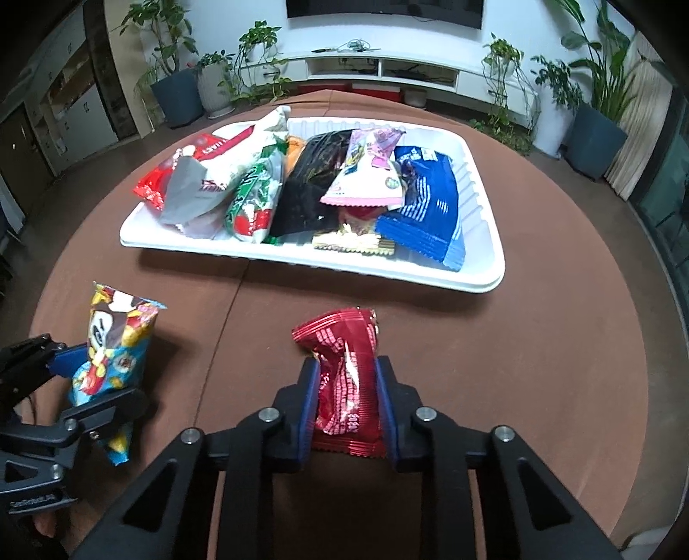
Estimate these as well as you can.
I want to know how far the spot at pixel (521,406) is from the camera. Answer in a sentence. Answer: Looking through the camera, the spot at pixel (521,406) is about 115 mm away.
At which pixel can you see the white tray, and how far away, in mm? Answer: (487,241), 133 mm
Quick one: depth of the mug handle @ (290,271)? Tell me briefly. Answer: I don't see any mug handle in this image.
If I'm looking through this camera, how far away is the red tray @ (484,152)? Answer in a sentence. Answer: I can't answer that: there isn't a red tray in the photo.
Looking at this photo, is the spot at pixel (463,303) farther from the camera than the spot at pixel (496,273)? Answer: Yes.
